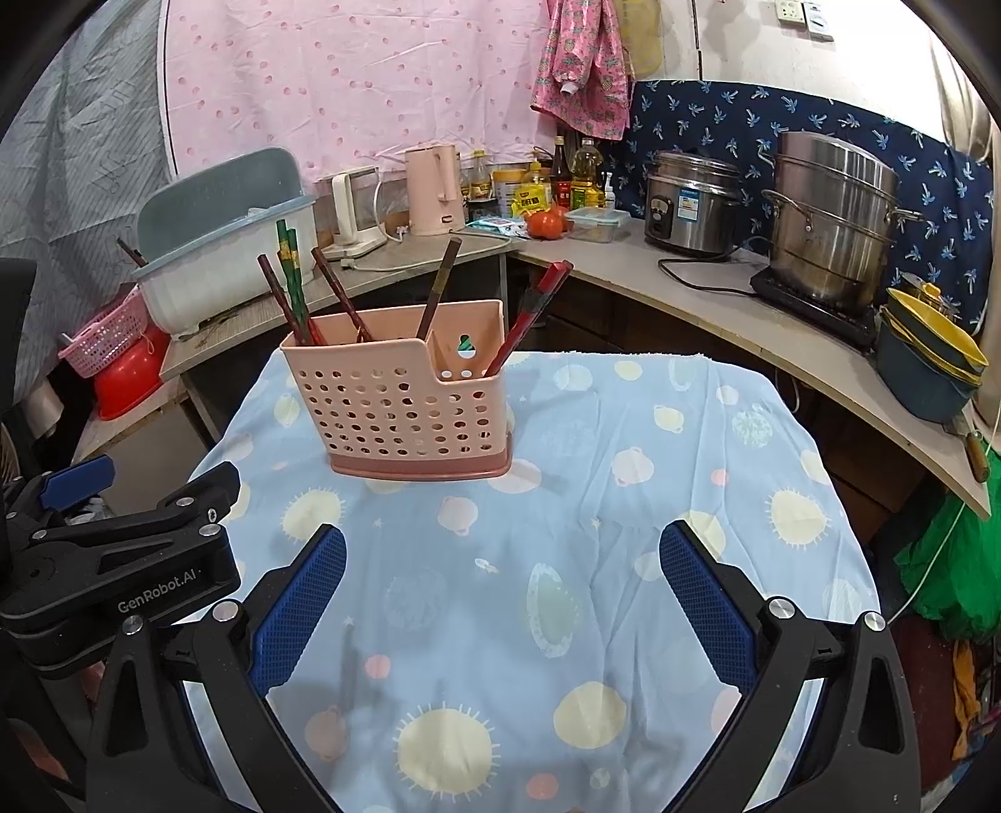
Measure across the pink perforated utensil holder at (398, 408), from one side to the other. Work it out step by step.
Actual span ≈ 16.0 cm
Edge pixels: (390, 308), (402, 480)
Span in pixels = √((402 - 390)² + (480 - 308)²) = 172 px
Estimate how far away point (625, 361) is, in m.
0.46
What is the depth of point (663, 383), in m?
0.43
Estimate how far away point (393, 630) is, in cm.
24.3
